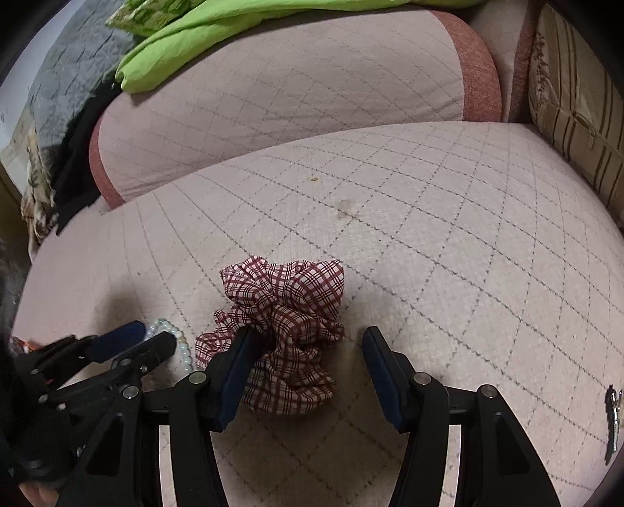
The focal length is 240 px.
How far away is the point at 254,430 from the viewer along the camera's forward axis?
107mm

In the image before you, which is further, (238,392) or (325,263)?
(325,263)

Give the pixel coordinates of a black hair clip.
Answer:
(615, 413)

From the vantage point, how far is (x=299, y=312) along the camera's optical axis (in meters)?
0.11

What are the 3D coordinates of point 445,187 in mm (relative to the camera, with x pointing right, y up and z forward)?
(115, 69, 169)

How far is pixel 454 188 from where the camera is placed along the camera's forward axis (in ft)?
0.55

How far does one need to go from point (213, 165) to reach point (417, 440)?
0.36 metres

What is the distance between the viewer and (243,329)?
0.351 ft

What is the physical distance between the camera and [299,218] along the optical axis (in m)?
0.18

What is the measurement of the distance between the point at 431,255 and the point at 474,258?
31mm

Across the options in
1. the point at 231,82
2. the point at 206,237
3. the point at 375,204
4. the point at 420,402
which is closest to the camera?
the point at 420,402

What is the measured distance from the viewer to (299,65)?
0.22 metres

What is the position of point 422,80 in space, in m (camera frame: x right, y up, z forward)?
(0.153, 0.253, 0.220)

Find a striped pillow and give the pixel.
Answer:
(577, 98)

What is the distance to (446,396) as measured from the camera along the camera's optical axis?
6.2 cm

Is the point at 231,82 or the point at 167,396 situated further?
the point at 231,82

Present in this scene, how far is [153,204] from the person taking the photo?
0.28 metres

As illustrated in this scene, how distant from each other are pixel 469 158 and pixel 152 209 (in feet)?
1.27

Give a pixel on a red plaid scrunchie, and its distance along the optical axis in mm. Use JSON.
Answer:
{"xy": [288, 307], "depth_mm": 114}

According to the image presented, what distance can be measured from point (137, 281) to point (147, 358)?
0.366ft
